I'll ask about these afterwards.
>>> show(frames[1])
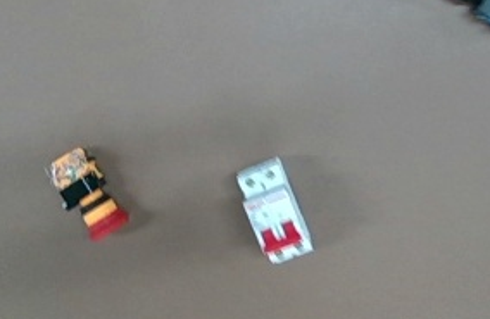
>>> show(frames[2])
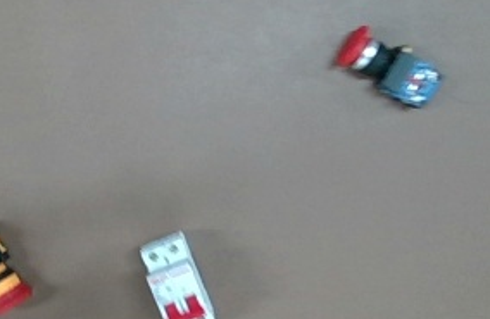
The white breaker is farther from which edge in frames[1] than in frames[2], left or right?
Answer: Left.
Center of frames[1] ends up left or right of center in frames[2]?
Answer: Left.
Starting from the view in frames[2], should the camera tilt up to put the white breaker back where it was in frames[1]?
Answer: No.
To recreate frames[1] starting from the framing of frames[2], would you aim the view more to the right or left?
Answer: Left.
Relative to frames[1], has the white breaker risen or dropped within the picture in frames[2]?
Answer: Dropped.
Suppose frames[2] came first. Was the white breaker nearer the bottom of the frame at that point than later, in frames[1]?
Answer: Yes.
